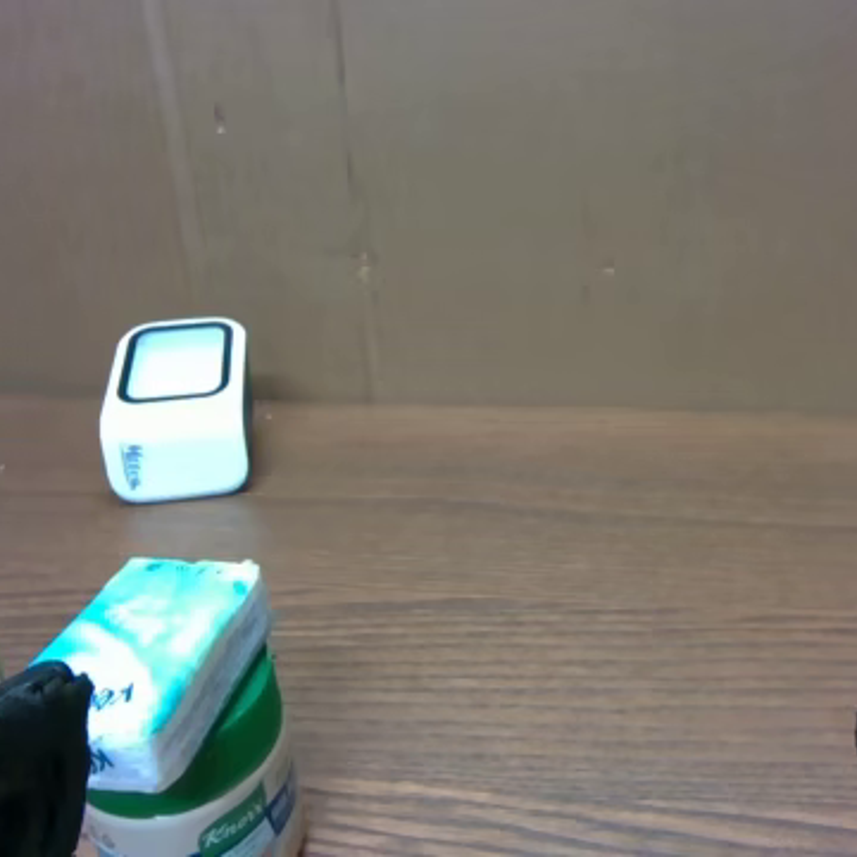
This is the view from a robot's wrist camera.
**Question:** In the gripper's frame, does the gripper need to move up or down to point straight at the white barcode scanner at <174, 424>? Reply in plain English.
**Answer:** In the tool frame, the vertical direction toward the white barcode scanner at <174, 424> is down.

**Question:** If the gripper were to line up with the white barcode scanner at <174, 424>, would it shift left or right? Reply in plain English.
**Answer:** To center on the white barcode scanner at <174, 424>, the arm must translate left.

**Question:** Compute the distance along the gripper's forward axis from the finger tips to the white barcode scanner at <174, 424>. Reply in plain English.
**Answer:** The gripper's remaining advance to be level with the white barcode scanner at <174, 424> is 14.7 in.

